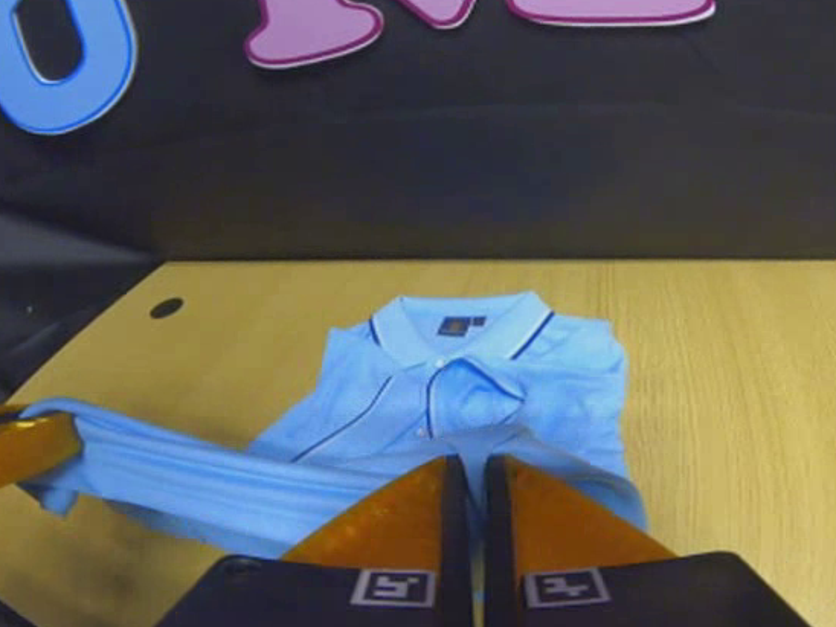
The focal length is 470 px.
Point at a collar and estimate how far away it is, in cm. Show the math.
Pixel: (519, 313)
Edges: (374, 334), (547, 320)
Apparent size = sqrt((547 - 374)^2 + (334 - 320)^2) = 174 px
Actual size: about 17.7 cm
Depth = focal length * actual size / apparent size = 470 * 17.7 / 174 = 47.8 cm
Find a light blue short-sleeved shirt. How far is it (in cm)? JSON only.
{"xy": [472, 377], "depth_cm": 39.5}
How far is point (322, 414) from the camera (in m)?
0.39
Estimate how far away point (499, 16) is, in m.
0.29
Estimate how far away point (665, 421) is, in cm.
33.7
